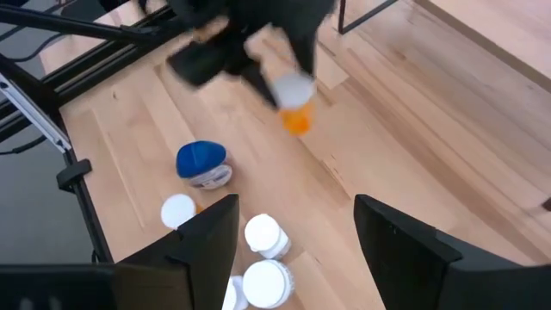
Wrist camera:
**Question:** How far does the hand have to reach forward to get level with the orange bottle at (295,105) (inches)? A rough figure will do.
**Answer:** 8 inches

